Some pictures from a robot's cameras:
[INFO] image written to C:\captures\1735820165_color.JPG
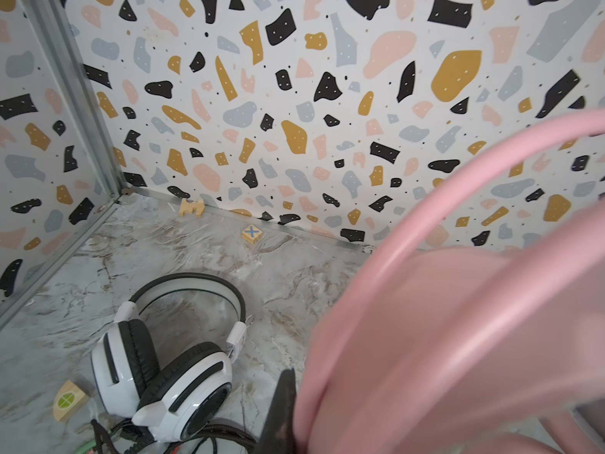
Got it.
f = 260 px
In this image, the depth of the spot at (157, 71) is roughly 17 inches.
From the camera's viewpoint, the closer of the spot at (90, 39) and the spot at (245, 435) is the spot at (245, 435).
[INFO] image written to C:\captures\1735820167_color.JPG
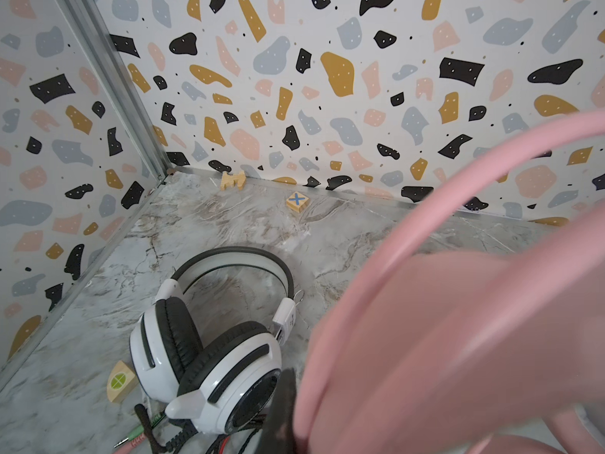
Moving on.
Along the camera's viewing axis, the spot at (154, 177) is 23 inches out.
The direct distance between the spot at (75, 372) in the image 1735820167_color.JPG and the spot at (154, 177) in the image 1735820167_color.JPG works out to 15 inches.
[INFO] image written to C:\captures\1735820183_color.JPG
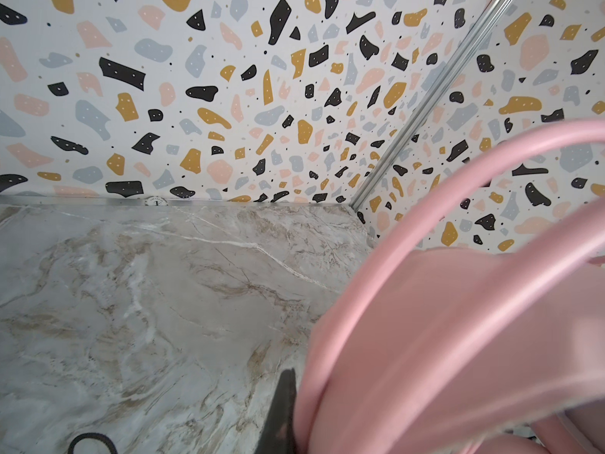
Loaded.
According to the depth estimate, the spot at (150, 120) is 17 inches from the camera.
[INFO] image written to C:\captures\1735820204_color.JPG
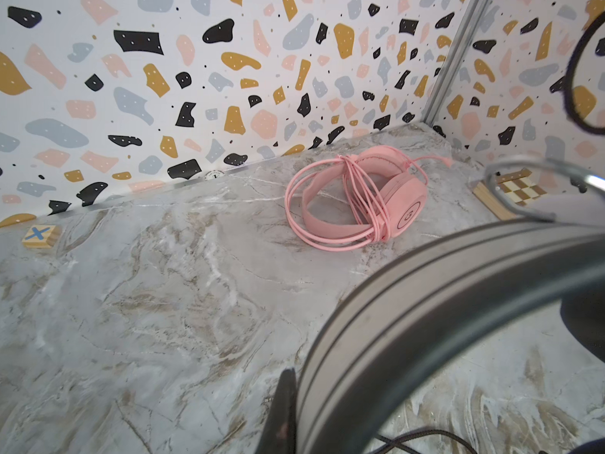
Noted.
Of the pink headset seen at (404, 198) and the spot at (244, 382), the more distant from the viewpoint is the pink headset seen at (404, 198).
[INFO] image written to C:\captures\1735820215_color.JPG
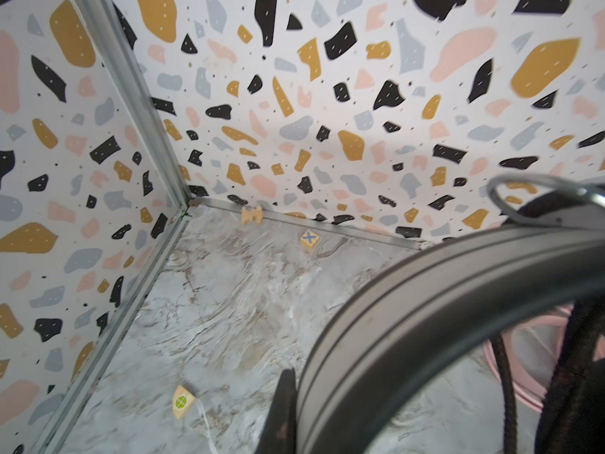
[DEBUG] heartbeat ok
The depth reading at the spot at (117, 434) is 14 inches.
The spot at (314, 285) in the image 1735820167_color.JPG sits 15 inches from the camera.
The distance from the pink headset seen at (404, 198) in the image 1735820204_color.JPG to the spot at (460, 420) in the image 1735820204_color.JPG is 11 inches.
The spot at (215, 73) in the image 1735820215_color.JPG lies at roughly 16 inches from the camera.
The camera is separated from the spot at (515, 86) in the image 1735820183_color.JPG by 23 inches.
